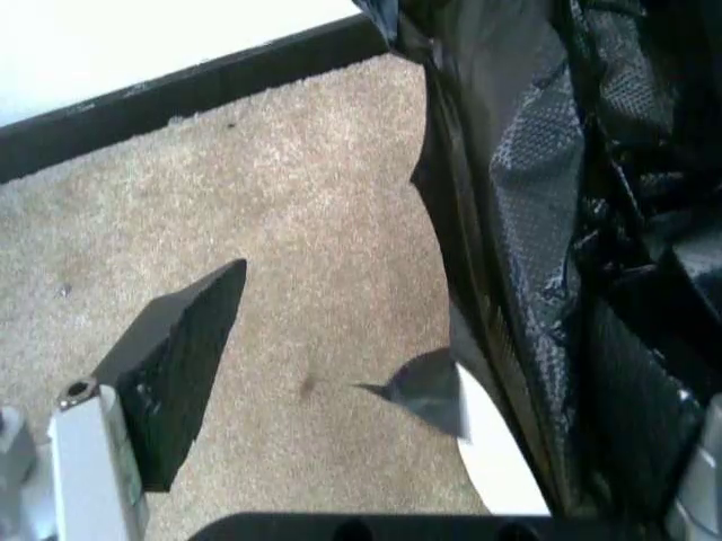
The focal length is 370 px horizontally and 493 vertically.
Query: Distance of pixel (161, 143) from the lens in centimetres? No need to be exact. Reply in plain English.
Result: From the viewpoint of this photo, pixel (161, 143) is 47 centimeters away.
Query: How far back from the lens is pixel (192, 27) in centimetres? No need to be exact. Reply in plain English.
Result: From where the picture was taken, pixel (192, 27) is about 42 centimeters away.
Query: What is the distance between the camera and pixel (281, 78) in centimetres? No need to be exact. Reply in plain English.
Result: Looking through the camera, pixel (281, 78) is about 50 centimeters away.
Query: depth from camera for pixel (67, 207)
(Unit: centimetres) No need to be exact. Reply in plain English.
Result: Judging by eye, pixel (67, 207) is 45 centimeters from the camera.
